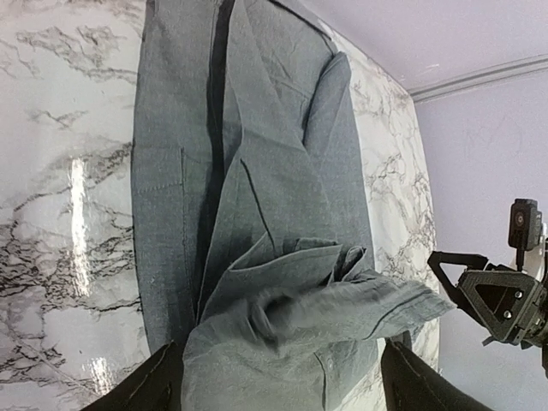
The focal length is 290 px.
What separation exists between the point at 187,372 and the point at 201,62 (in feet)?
0.673

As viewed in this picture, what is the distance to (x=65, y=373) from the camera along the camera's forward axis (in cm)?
10.9

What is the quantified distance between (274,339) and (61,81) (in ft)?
0.668

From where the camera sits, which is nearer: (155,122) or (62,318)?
(62,318)

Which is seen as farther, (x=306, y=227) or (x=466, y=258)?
(x=466, y=258)

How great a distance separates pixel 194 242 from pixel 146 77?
11.3 cm

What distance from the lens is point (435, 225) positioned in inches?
25.00

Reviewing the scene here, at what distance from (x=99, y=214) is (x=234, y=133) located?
0.325 ft

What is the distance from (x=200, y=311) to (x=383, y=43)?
51.3 cm

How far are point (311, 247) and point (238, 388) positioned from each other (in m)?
0.118

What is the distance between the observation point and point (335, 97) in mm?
280

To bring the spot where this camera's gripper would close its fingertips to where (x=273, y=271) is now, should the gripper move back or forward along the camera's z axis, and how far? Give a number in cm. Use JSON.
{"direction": "forward", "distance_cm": 9.0}

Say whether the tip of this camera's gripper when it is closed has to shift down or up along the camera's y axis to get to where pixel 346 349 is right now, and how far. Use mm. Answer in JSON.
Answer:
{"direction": "down", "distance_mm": 80}

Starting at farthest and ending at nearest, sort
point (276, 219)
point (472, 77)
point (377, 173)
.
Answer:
point (472, 77) > point (377, 173) > point (276, 219)

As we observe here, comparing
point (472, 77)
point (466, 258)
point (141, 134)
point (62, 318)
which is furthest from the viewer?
point (472, 77)

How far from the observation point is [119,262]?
14.5cm

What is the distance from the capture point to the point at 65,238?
12.4cm

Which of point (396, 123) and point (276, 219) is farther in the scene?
point (396, 123)

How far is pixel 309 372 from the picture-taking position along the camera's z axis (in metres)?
0.214

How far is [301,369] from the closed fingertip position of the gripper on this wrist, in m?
0.137

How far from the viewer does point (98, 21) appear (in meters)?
0.139

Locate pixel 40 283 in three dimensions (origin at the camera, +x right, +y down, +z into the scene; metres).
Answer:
(-0.123, 0.037, 0.110)

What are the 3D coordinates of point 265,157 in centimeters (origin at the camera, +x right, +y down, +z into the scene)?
(-1.0, -3.9, 20.3)

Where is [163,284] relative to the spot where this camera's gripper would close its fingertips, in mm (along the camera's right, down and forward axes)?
(-70, -9, 67)

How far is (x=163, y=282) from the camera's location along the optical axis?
16.0 cm

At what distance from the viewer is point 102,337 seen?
13.0 centimetres

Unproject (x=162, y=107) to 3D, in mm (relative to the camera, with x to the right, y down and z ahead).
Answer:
(-75, -66, 166)
